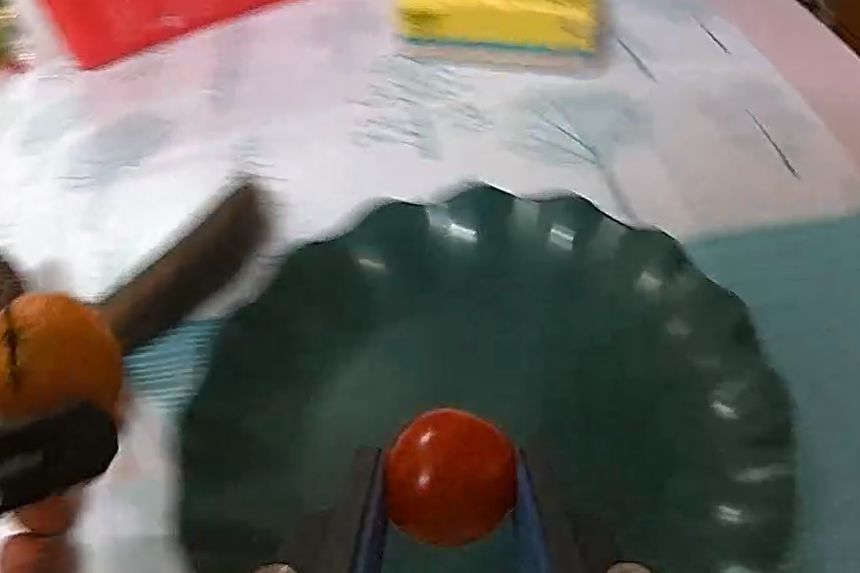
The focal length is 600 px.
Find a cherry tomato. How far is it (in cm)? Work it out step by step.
Location: (452, 474)
Opposite edges: (450, 407), (450, 546)
Size in the image = 546 − 407 = 139 px
Actual size ≈ 2.7 cm
Distance = focal length × actual size / size in the image = 600 × 2.7 / 139 = 11.7 cm
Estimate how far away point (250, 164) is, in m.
0.352
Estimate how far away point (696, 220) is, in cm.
29.6
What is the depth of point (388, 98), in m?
0.378
